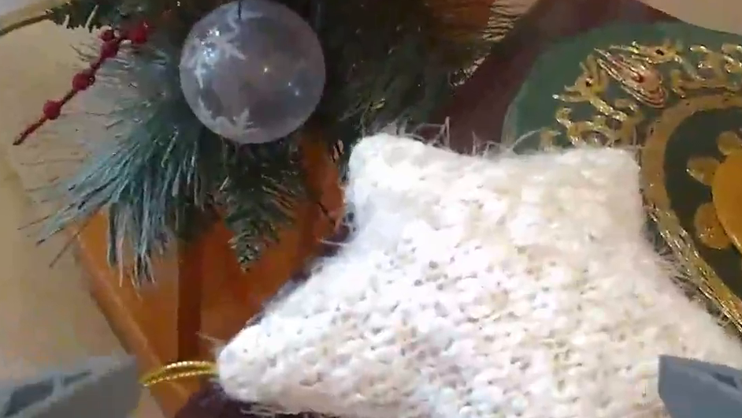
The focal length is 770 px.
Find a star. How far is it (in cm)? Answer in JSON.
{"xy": [495, 312], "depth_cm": 15.7}
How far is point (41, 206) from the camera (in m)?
1.088
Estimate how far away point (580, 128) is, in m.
0.285
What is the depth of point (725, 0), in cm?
85.2
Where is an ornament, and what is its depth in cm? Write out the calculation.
Position in the image: (250, 68)
Edge pixels: (185, 95), (321, 46)
Size in the image = sqrt((321 - 185)^2 + (95 - 46)^2) = 145 px
Physical size: about 7.6 cm
Distance = focal length * physical size / size in the image = 770 * 7.6 / 145 = 40.4 cm
